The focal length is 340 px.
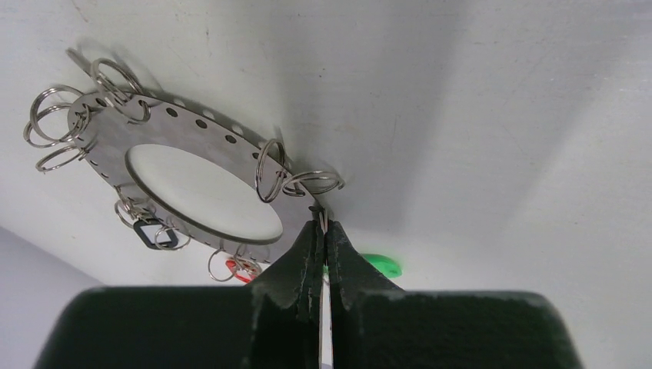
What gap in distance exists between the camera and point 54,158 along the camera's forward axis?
0.194 meters

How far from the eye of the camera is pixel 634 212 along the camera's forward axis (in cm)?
9.4

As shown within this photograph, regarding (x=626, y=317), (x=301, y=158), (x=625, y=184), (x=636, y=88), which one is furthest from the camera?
(x=626, y=317)

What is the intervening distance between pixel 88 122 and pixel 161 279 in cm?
31.2

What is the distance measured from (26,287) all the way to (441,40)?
0.650 meters

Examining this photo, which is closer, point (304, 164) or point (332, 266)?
point (332, 266)

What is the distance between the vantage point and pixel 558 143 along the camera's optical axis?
83mm

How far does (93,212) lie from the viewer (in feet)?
0.887

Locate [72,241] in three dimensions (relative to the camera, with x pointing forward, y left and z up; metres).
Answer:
(0.407, 0.319, -0.066)

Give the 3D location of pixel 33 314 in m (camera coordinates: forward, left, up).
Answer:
(0.482, 0.434, -0.185)

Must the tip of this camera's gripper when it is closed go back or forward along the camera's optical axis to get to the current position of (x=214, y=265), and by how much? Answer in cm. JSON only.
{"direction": "forward", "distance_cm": 12.5}

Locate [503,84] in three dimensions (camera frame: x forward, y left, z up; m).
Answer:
(0.075, -0.039, 0.023)

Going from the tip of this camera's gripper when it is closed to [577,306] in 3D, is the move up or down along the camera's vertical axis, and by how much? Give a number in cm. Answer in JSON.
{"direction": "down", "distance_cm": 3.6}

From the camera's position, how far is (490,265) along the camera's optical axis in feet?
0.475

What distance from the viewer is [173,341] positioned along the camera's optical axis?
3.0 cm

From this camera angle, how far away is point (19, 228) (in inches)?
18.04

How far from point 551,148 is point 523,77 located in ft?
0.080

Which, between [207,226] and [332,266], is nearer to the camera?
[332,266]

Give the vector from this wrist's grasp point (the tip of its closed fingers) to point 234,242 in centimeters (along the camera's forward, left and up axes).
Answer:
(5.0, 5.6, -1.4)

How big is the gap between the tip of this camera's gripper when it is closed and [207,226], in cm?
9.0

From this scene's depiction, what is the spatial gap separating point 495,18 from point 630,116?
0.126 feet

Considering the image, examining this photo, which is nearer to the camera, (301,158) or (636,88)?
(636,88)

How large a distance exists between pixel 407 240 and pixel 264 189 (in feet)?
0.218

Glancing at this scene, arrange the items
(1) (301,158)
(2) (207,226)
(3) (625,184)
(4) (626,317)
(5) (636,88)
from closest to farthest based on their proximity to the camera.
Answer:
(5) (636,88) → (3) (625,184) → (1) (301,158) → (4) (626,317) → (2) (207,226)

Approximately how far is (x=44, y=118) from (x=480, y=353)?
0.652 feet

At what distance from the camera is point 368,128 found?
10.0cm

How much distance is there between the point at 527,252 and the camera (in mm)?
128
